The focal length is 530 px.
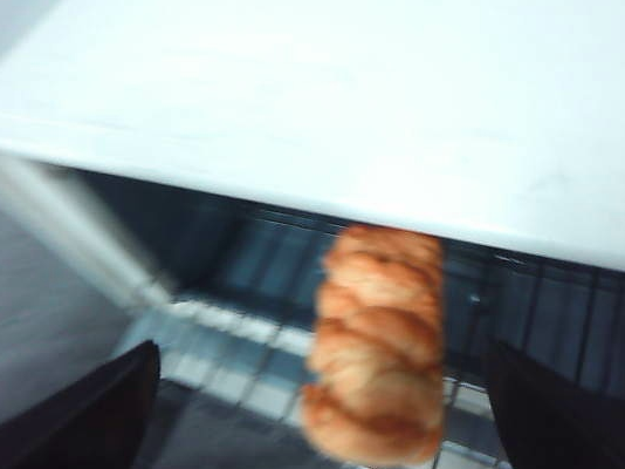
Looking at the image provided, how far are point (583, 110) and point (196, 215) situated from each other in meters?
0.261

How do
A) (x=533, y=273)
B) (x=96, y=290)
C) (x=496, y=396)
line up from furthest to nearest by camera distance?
1. (x=96, y=290)
2. (x=533, y=273)
3. (x=496, y=396)

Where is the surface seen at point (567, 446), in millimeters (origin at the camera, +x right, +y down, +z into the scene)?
(42, 35, 87)

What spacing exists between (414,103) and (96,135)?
11.1cm

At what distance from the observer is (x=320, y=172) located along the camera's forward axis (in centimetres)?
15.0

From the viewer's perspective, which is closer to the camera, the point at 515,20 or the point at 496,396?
the point at 496,396

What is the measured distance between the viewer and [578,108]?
0.448ft

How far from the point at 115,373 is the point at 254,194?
0.229ft

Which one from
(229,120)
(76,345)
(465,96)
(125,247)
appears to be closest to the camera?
(465,96)

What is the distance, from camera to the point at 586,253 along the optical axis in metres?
0.119

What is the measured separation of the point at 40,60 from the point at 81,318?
0.241 metres

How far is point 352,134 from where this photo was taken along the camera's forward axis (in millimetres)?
154

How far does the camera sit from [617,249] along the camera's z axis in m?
0.115

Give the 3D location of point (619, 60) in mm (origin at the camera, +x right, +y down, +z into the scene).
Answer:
(83, -47, 142)

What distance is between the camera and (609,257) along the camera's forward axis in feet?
0.384

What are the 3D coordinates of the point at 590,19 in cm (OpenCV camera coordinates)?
(8.2, -6.3, 15.4)

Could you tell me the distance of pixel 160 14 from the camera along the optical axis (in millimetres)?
223

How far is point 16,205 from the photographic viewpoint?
10.58 inches

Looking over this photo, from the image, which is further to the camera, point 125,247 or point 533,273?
point 533,273

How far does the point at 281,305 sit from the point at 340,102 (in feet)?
0.662

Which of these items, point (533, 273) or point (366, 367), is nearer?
point (366, 367)

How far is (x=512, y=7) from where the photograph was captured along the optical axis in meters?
0.166

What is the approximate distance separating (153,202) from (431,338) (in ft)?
0.605
